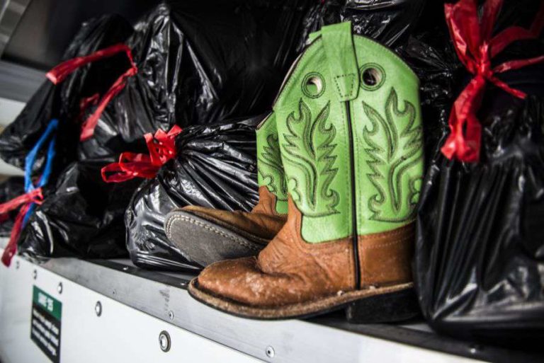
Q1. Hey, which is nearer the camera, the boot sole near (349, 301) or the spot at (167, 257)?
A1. The boot sole near (349, 301)

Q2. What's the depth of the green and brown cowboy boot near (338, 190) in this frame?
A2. 0.488 m

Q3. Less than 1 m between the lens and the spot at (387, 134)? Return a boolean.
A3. True

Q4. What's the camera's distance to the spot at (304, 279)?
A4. 0.473 m

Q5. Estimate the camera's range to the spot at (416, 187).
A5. 0.478 m

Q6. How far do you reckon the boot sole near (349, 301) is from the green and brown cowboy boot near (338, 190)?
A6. 0.093 m

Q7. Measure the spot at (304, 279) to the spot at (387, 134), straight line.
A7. 0.138 m

